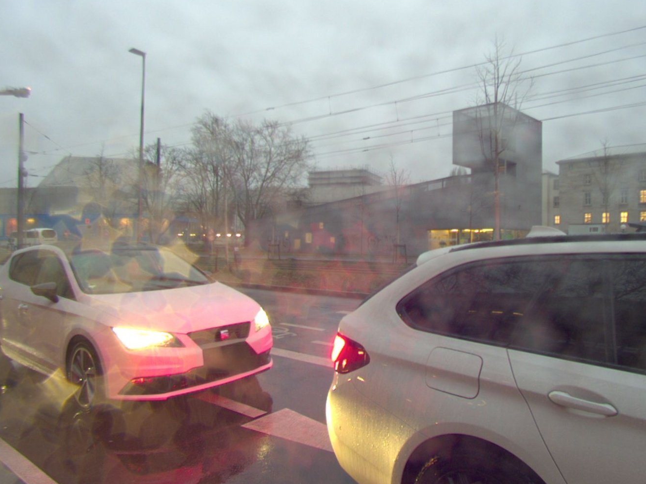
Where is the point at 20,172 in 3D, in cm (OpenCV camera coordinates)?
(-2076, -472, 3511)

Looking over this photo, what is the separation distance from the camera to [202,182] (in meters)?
67.3

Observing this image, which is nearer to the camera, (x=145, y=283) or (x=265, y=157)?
(x=145, y=283)

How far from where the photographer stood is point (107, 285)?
693 cm

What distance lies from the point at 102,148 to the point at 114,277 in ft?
65.6

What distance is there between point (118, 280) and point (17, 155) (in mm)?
35004

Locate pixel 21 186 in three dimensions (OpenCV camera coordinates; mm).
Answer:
(-20759, -3727, 35148)

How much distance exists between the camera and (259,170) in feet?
244

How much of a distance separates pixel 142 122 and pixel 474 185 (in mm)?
30823

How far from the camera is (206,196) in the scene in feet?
222

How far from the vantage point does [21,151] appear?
115 ft

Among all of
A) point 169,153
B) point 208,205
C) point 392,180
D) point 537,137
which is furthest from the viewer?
point 169,153

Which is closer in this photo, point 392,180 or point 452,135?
point 392,180

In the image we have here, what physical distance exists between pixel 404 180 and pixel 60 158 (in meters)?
26.4

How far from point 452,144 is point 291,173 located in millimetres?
39741

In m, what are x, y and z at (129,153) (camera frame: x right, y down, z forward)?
(-28.88, -12.88, 75.01)

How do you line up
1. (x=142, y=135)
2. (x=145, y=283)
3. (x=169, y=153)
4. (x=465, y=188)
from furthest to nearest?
(x=169, y=153) > (x=465, y=188) > (x=142, y=135) > (x=145, y=283)

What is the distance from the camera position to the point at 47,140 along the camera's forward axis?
36.5 metres

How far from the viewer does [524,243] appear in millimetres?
2045

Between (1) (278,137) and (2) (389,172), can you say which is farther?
(1) (278,137)

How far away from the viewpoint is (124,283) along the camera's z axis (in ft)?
20.0

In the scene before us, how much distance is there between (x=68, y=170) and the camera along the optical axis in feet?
123

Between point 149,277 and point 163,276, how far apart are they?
0.21 meters
